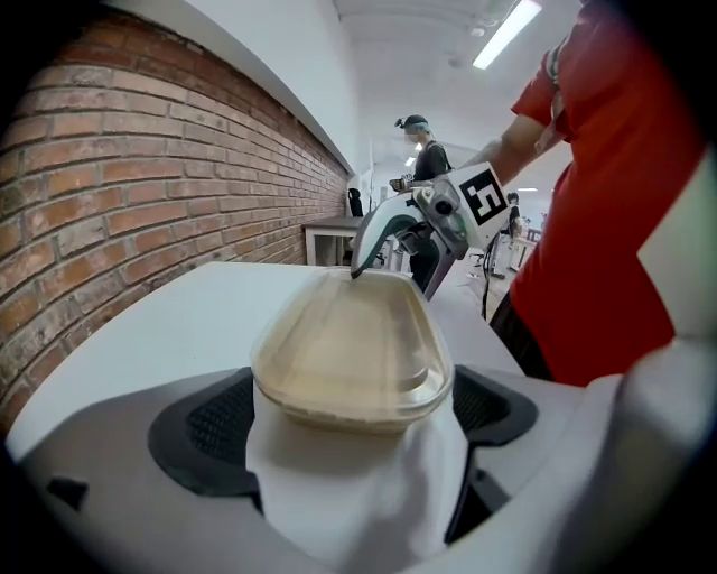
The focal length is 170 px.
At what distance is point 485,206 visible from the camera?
0.151 m

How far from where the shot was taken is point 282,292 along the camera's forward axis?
0.876ft

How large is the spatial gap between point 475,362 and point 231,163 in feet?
2.955

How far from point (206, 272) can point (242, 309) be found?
23.8cm

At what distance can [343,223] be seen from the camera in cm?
131.6

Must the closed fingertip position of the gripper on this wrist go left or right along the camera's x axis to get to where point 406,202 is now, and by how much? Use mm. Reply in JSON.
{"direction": "right", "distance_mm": 44}

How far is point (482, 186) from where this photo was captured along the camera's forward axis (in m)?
0.145

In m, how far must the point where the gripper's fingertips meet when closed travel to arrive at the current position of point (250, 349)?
0.131

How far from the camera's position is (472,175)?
0.143m

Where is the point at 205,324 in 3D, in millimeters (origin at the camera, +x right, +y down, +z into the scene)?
(-208, 51, 180)

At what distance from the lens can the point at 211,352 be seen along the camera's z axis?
5.62 inches

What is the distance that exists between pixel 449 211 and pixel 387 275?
0.101m

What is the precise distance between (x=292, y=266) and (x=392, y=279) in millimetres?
268

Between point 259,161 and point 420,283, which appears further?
point 259,161

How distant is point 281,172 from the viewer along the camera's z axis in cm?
83.4

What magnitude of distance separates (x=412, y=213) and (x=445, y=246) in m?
0.057

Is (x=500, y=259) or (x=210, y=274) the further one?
(x=500, y=259)

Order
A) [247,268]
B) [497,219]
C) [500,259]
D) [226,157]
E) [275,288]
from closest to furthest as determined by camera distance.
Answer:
[497,219], [275,288], [247,268], [226,157], [500,259]

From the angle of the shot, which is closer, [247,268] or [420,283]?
[420,283]

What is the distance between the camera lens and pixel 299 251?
1.231 metres

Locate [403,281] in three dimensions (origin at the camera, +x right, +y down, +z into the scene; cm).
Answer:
(5.2, -0.6, 19.4)

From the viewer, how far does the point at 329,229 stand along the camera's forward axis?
3.975ft

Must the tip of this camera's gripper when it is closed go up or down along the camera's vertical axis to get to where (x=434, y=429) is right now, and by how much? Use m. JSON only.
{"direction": "down", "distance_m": 0.051}

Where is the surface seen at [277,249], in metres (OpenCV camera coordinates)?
(-0.482, -0.222, 0.926)

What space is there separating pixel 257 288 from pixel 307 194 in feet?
4.070

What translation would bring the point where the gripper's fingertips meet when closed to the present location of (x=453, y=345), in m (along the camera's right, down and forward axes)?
(0.100, 0.014, 0.065)

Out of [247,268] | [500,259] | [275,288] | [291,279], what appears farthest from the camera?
[500,259]
